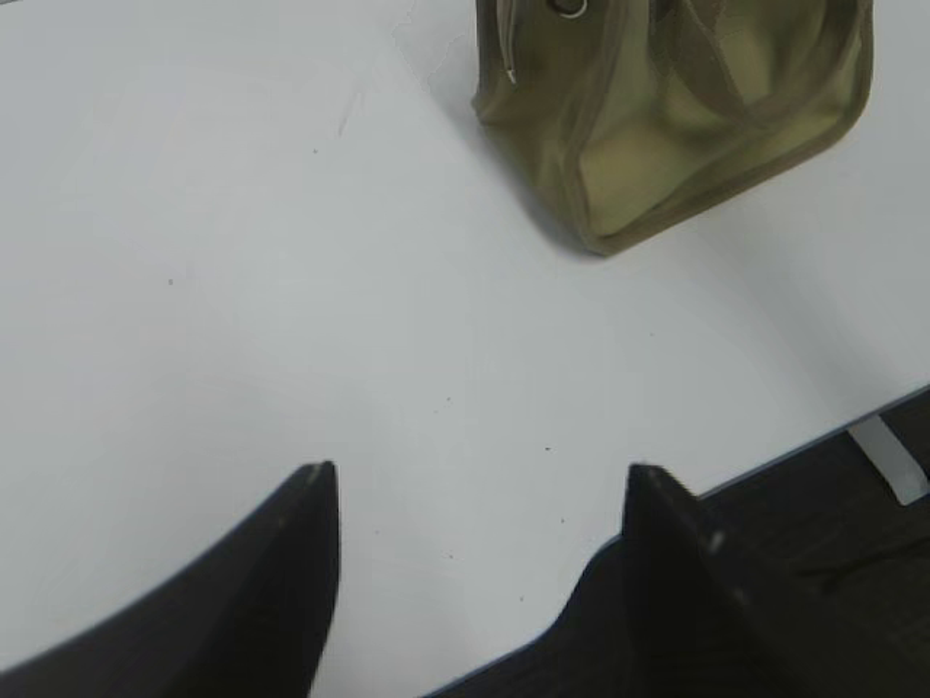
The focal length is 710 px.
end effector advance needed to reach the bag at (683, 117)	12.1in
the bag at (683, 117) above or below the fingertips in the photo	above
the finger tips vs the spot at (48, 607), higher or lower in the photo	higher
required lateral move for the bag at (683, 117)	right
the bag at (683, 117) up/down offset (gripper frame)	up 1.5in
